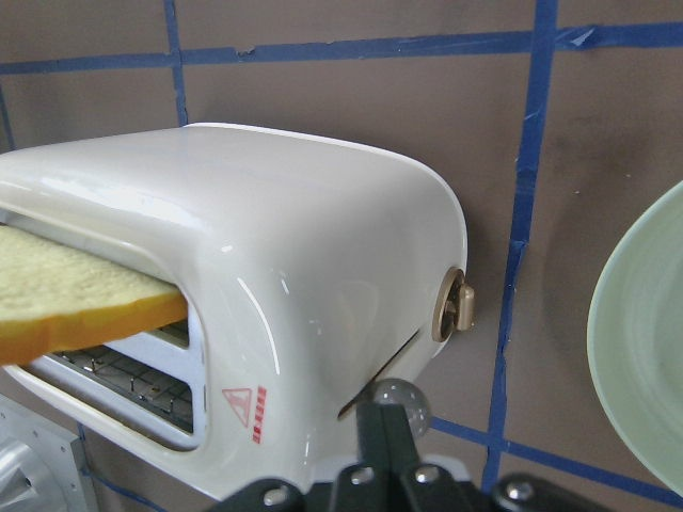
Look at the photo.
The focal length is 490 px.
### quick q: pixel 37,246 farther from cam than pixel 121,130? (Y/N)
N

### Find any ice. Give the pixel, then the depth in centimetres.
ice not visible

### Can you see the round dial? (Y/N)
Y

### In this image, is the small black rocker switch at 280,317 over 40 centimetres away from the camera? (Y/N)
no small black rocker switch visible

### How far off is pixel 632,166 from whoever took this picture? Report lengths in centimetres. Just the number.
23.4

